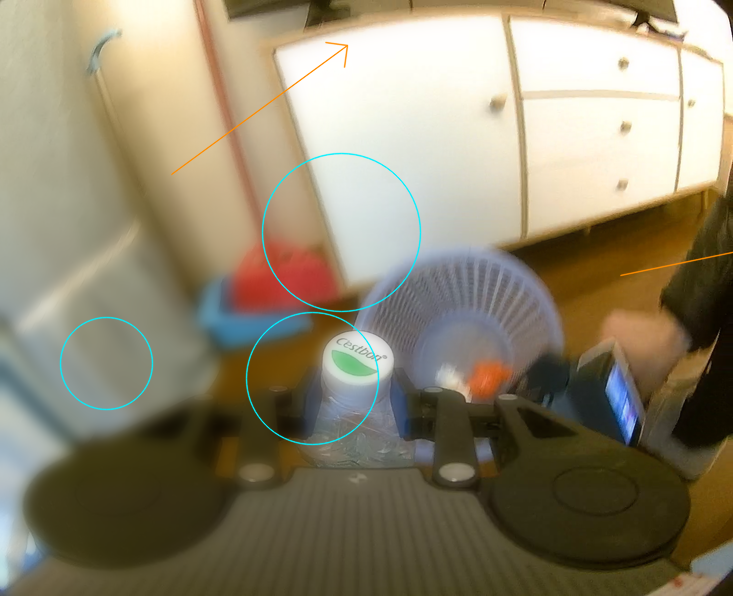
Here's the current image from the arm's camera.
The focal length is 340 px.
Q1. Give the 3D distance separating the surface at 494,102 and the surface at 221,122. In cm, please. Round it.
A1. 61cm

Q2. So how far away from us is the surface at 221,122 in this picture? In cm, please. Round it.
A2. 71cm

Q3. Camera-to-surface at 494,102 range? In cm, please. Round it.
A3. 50cm

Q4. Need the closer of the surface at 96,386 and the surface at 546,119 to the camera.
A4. the surface at 96,386

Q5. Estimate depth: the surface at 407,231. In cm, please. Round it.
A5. 60cm

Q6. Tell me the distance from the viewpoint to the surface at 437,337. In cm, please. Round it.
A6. 52cm

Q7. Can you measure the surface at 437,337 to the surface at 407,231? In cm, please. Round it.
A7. 20cm

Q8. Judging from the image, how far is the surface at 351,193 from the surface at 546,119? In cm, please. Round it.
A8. 41cm

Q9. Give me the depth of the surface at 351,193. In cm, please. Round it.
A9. 55cm

